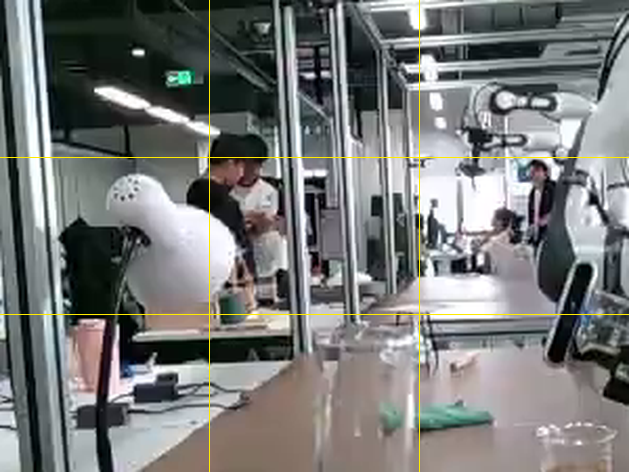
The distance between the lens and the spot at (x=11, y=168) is 32.5 inches.
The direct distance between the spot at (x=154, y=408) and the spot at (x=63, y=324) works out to 28.5 inches.
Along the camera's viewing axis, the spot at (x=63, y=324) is 33.9 inches out.
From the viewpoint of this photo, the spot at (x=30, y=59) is 32.8 inches away.
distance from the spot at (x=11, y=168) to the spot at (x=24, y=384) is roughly 8.3 inches
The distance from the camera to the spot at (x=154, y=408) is 60.8 inches.
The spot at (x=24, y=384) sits 32.6 inches from the camera.
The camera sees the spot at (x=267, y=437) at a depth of 47.9 inches.
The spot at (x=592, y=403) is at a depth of 50.2 inches.
